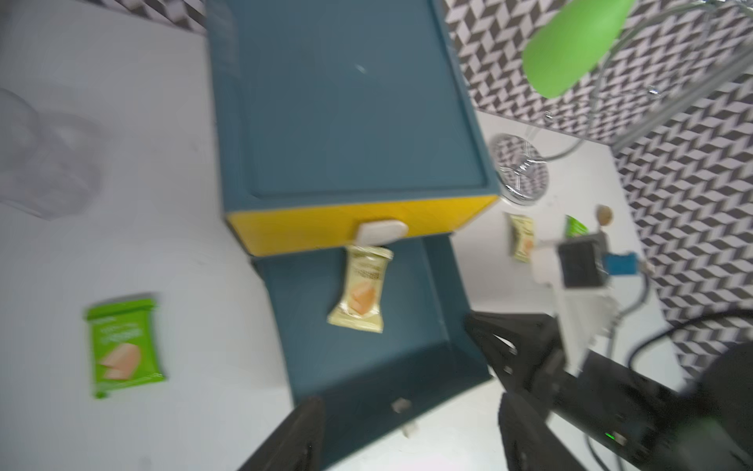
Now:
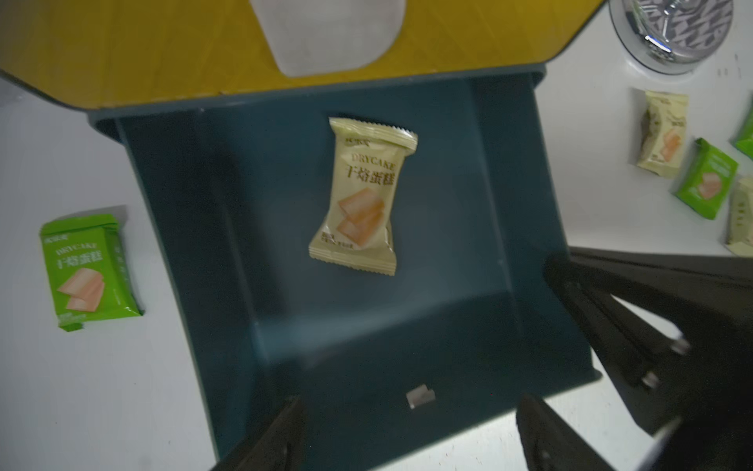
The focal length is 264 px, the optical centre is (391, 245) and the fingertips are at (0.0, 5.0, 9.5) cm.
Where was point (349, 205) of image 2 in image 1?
[355, 291]
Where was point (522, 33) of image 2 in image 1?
[443, 221]
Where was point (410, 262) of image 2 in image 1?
[390, 324]
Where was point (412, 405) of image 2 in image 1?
[397, 410]
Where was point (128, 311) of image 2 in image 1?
[157, 377]
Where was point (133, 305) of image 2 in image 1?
[160, 372]
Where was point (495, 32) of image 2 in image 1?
[429, 221]
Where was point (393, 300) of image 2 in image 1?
[381, 347]
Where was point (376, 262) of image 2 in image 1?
[370, 325]
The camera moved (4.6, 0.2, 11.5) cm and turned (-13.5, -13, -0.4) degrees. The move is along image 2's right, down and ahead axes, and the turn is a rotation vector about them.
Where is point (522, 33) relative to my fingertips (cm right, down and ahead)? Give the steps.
Same point in image 1: (443, 221)
Lens distortion: small, but non-square pixels can throw off triangulation
Estimated depth ~ 10.3 cm
Right of the camera ~ 5.1 cm
Down from the camera ~ -7.8 cm
From the fingertips = (right, down, depth) - fingertips = (5.1, -7.8, 10.3) - (0.0, 5.0, 9.5) = (5.1, -12.8, 0.8) cm
Is that point where the fingertips would close? no
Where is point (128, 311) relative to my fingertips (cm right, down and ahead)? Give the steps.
Same point in image 1: (157, 377)
Lens distortion: small
Corrected for the turn = (157, 377) rotated by (13.5, 13, 0.4) degrees = (259, 292)
Shift in x = 259 - 128 = 131 px
Pixels from centre = 259 - 391 = -132 px
Depth = (focal length * move right - pixels from centre * move ahead) / shift = (264 * 4.6 - (-132) * 11.5) / 131 = (1214.4 - (-1518)) / 131 = 2732.4 / 131 = 20.9 cm
Right of the camera ~ -21.0 cm
Down from the camera ~ 4.8 cm
From the fingertips = (right, down, depth) - fingertips = (-21.0, 4.8, 20.9) - (0.0, 5.0, 9.5) = (-21.0, -0.2, 11.4) cm
Is that point where the fingertips would close? no
